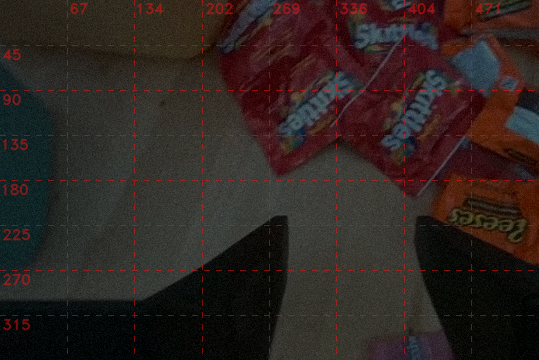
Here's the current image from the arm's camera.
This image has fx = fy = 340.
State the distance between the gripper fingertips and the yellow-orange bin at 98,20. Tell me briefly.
7.4 inches from the fingertips.
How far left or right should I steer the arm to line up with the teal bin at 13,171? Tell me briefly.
From here, 6.6 inches left.
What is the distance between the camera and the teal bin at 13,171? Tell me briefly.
Looks like 6.8 inches.
